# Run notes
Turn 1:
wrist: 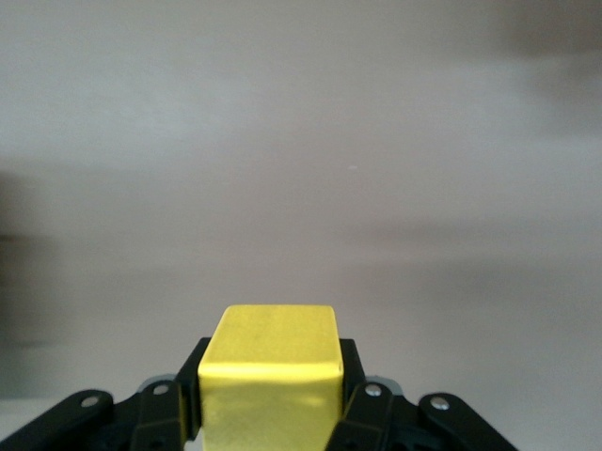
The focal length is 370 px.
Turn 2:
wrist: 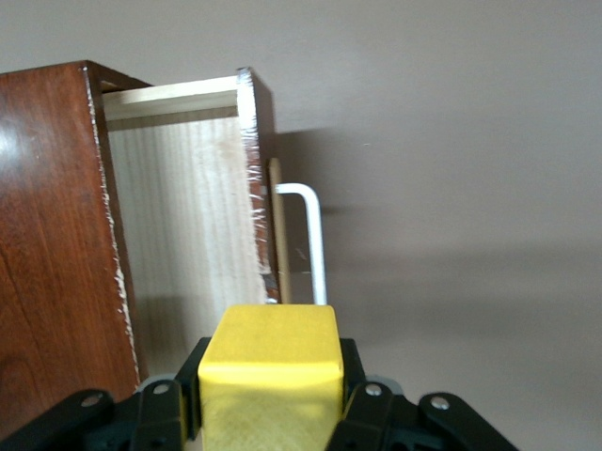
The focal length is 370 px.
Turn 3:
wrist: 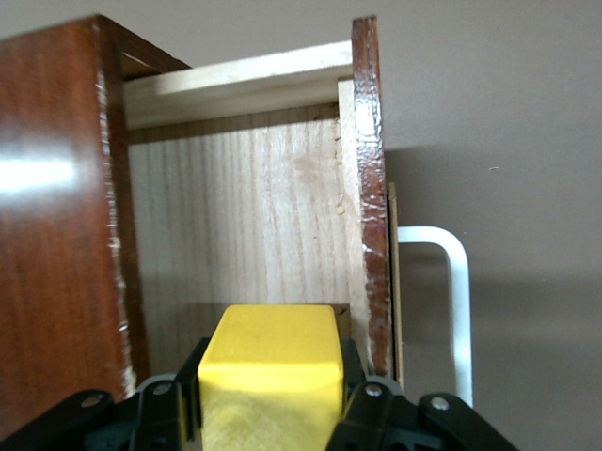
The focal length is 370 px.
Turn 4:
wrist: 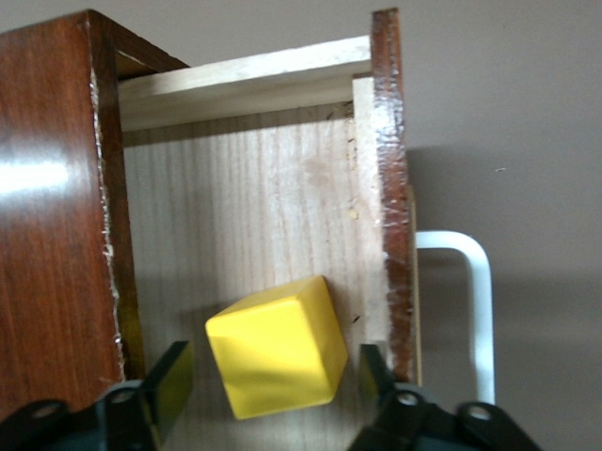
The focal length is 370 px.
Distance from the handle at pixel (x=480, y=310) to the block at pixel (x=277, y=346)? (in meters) 0.087 m
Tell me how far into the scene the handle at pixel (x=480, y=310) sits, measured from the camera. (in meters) 0.153 m
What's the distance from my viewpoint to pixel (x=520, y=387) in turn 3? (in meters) 0.297 m
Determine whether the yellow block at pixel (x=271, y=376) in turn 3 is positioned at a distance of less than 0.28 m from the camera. Yep
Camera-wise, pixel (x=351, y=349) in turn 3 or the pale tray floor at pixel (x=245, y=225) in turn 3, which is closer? Pixel (x=351, y=349) in turn 3
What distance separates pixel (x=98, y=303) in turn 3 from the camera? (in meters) 0.145 m
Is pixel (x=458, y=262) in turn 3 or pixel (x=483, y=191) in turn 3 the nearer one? Pixel (x=458, y=262) in turn 3
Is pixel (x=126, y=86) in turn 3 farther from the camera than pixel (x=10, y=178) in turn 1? Nope
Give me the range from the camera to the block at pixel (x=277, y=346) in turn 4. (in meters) 0.153 m
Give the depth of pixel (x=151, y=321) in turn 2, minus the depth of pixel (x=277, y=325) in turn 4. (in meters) 0.191 m
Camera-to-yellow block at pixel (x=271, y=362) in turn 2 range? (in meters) 0.131 m
